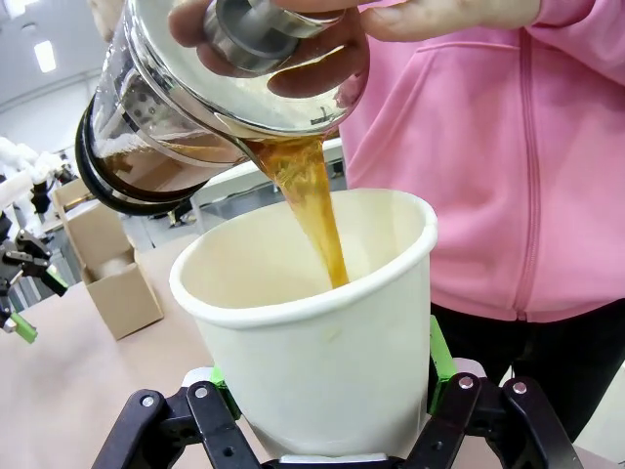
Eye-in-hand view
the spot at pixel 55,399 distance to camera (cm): 33.2
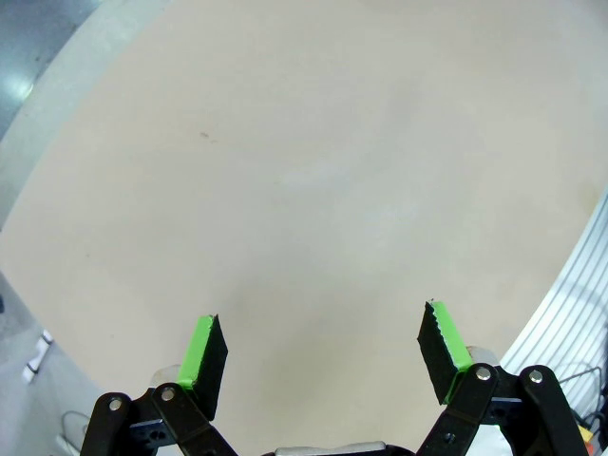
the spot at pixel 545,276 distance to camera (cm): 35.5
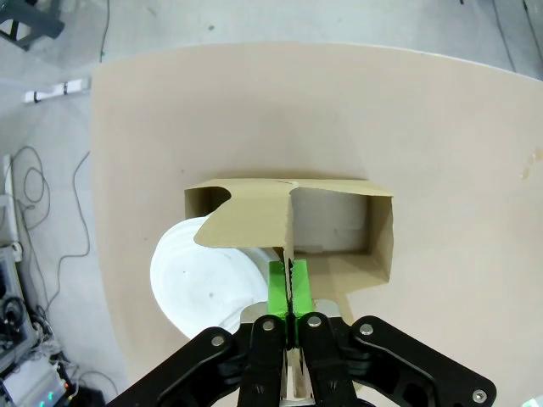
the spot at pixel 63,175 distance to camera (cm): 128.3
